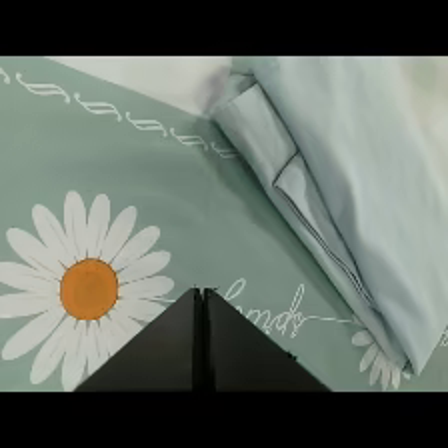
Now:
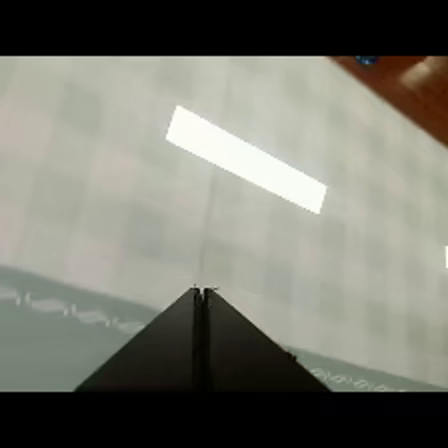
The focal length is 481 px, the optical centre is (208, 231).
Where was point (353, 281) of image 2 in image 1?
[392, 104]
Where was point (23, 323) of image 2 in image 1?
[14, 116]
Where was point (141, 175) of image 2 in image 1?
out of view
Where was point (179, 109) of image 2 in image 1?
out of view
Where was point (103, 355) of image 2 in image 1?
[111, 162]
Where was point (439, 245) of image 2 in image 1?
out of view
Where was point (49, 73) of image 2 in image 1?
out of view
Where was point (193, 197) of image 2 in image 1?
out of view
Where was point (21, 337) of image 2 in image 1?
[13, 132]
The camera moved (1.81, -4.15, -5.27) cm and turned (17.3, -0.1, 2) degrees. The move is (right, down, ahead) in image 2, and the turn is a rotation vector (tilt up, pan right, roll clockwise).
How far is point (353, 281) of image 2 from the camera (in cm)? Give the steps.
In image 1: (392, 104)
Lens distortion: small
Corrected for the turn = (392, 104) rotated by (-17.3, 0.1, -2) degrees = (385, 246)
Disparity in y = 246 - 281 = -35 px
Pixels from centre = 246 - 231 = 15 px
Depth = (focal length × move down - pixels from centre × move ahead) / disparity = (481 × (-4.15) - 15 × (-5.27)) / (-35) = (-1996.15 - (-79.05)) / (-35) = -1917.1 / (-35) = 54.8 cm
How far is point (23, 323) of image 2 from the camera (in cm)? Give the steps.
In image 1: (14, 116)
Lens distortion: small
Corrected for the turn = (14, 116) rotated by (-17.3, 0.1, -2) degrees = (18, 270)
Disparity in y = 270 - 323 = -53 px
Pixels from centre = 270 - 231 = 39 px
Depth = (focal length × move down - pixels from centre × move ahead) / disparity = (481 × (-4.15) - 39 × (-5.27)) / (-53) = (-1996.15 - (-205.53)) / (-53) = -1790.62 / (-53) = 33.8 cm
